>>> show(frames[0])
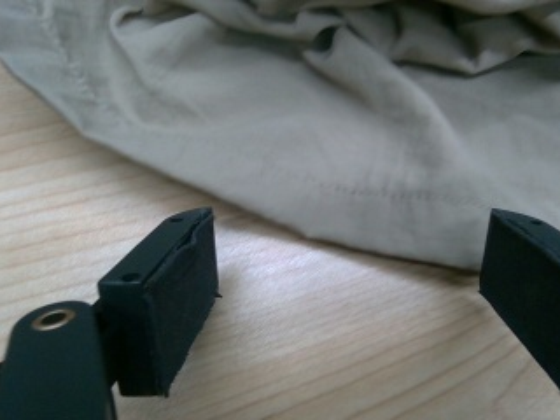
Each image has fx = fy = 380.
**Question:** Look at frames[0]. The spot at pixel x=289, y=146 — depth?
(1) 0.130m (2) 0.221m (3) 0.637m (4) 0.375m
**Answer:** 1

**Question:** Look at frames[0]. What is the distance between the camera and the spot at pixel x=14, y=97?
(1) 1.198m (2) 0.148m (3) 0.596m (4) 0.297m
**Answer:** 2

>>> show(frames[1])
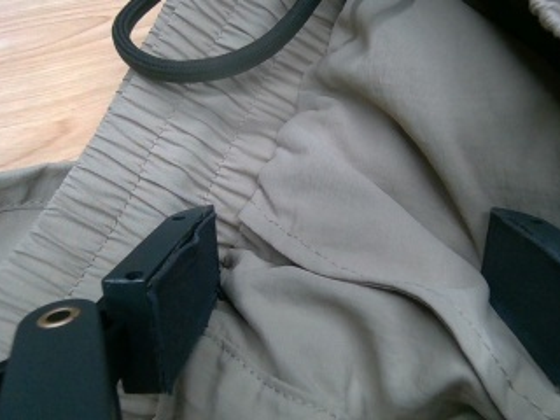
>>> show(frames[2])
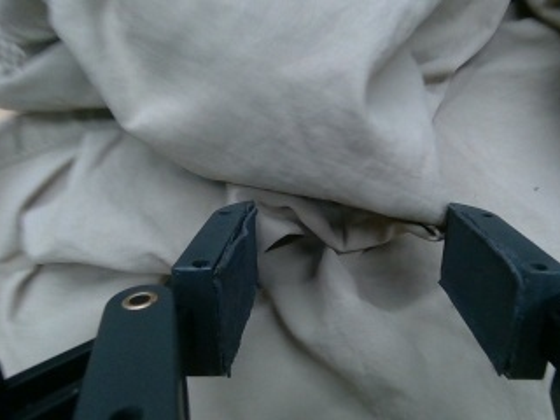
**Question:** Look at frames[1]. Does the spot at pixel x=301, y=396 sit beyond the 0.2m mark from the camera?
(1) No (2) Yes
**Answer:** 1

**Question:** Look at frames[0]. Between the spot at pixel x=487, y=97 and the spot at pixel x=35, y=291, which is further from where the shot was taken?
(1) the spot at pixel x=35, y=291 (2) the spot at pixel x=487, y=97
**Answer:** 2

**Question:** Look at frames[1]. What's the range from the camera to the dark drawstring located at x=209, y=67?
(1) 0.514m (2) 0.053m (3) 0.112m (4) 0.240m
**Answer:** 3

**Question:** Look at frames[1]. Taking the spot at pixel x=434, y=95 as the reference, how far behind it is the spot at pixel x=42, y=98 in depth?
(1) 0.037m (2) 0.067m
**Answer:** 2

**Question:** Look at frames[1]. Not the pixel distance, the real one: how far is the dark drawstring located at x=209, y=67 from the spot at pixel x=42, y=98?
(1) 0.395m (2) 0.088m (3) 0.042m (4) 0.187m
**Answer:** 2

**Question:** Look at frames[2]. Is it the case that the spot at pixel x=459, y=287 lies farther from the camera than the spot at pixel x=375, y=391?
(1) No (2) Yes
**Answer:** 1

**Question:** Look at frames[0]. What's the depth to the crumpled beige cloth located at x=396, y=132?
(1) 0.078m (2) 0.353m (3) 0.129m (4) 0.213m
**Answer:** 3

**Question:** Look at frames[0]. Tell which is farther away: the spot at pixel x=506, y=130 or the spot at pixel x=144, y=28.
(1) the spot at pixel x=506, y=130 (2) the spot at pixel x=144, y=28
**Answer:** 2

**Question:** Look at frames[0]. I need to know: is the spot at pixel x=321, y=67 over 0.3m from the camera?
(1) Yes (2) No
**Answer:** 2

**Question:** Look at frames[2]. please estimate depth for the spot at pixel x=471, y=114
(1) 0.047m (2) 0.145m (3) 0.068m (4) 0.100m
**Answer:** 2

